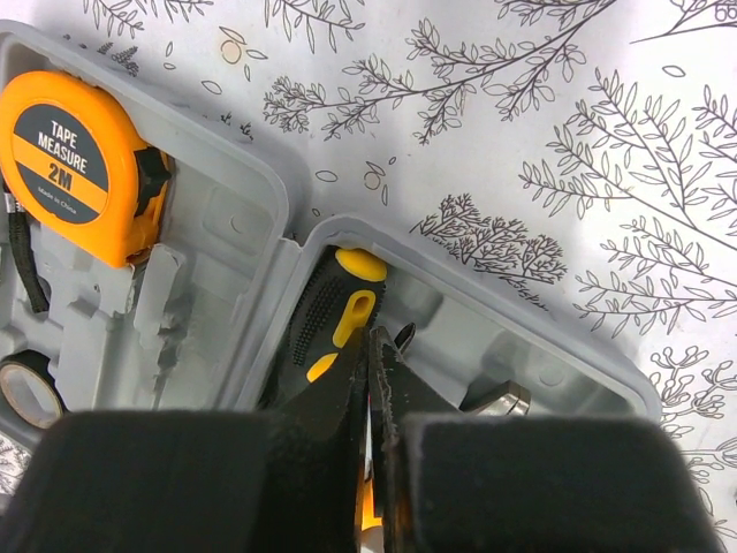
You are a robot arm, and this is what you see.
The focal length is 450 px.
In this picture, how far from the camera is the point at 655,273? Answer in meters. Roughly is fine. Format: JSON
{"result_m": 0.14}

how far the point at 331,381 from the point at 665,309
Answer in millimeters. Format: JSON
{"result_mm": 112}

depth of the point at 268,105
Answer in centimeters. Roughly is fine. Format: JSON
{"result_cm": 15}

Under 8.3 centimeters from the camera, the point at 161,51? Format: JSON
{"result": false}

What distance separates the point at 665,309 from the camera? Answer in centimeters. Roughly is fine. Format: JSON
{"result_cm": 14}

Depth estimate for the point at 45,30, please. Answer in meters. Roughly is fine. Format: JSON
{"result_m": 0.17}

